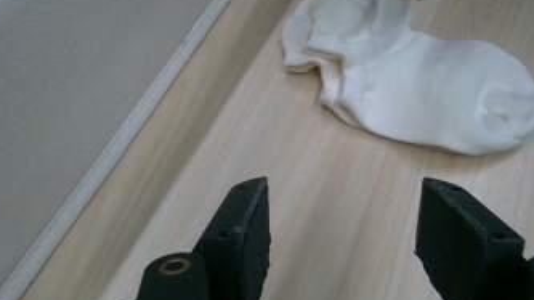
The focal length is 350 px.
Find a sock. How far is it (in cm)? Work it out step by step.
Position in the image: (422, 92)
Edges: (287, 18), (528, 137)
Span in the image = sqrt((528 - 287)**2 + (137 - 18)**2) = 269 px
Real span ~ 17.1 cm
Distance from the camera = focal length * real span / span in the image = 350 * 17.1 / 269 = 22.2 cm
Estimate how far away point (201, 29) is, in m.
0.223
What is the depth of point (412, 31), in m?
0.237
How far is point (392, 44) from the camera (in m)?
0.232
